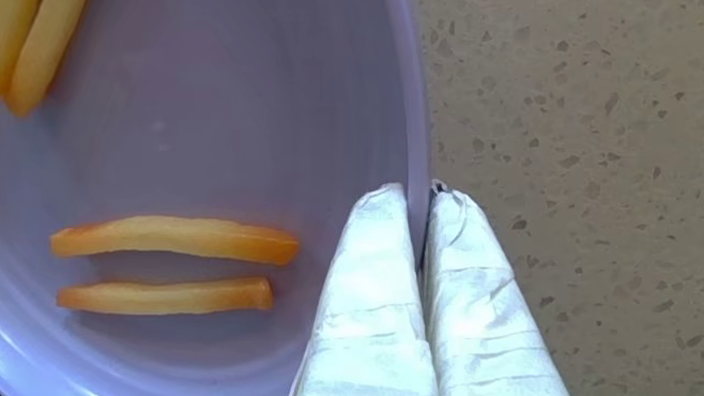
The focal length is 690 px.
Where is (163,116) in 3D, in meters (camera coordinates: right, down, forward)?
(-0.053, -0.023, 0.194)

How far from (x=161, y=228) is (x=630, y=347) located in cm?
14.0

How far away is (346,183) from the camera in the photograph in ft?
0.58

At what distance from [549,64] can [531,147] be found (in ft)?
0.07

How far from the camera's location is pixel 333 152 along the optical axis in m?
0.18

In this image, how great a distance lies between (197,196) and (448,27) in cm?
8.4

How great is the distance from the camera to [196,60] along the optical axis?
0.19 m

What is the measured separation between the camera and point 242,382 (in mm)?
200

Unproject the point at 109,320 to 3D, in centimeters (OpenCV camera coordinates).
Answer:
(-7.6, 3.9, 21.4)

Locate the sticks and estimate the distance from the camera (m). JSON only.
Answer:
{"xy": [173, 238], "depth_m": 0.194}

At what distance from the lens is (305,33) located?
0.17 meters

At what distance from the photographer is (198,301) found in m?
0.19

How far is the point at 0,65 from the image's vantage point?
0.19 m

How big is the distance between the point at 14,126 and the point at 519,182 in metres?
0.15

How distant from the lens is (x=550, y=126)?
181mm
